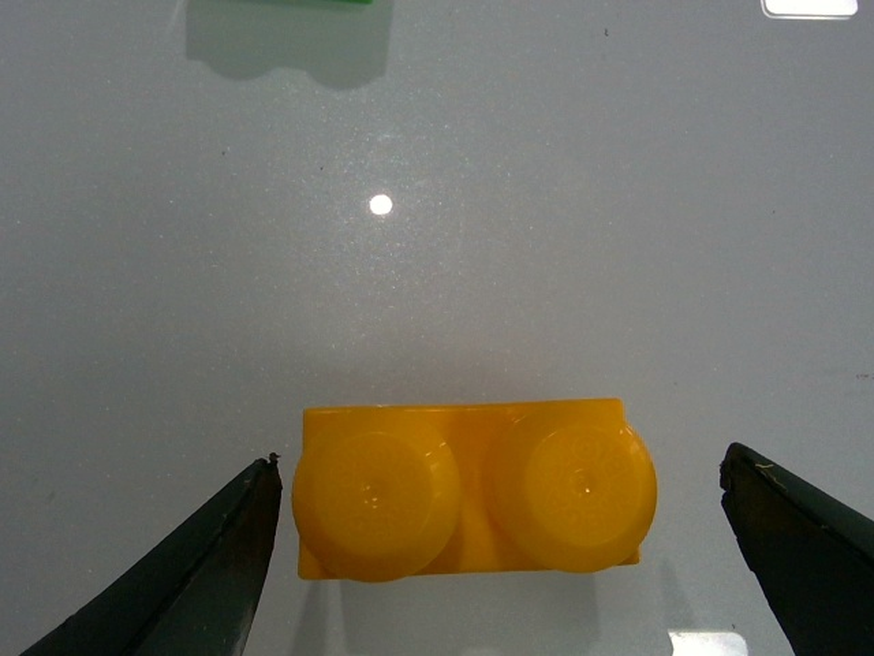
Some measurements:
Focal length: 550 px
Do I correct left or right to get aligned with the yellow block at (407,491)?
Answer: Left.
